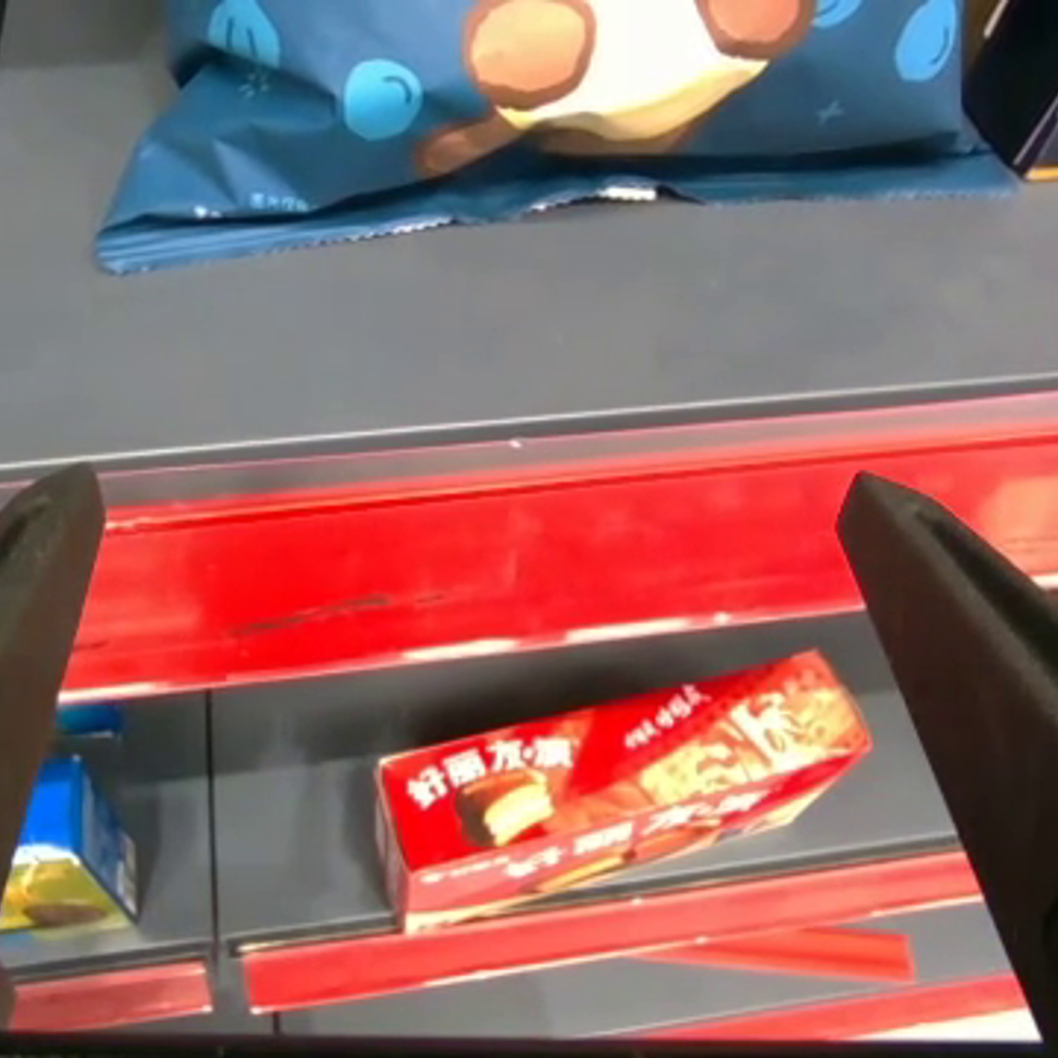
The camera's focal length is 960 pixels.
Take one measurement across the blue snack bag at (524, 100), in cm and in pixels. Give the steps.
Physical size ≈ 17.1 cm
Edge pixels: (145, 136), (959, 60)
Size in the image = √((959 − 145)² + (136 − 60)²) = 818 px
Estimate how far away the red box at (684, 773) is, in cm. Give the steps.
Physical size ≈ 24.2 cm
Edge pixels: (382, 849), (861, 729)
Size in the image = √((861 − 382)² + (849 − 729)²) = 494 px
Distance from the camera = focal length × physical size / size in the image = 960 × 24.2 / 494 = 47.0 cm
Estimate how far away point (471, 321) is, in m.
0.197
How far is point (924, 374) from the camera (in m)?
0.193
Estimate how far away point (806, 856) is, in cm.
54.1
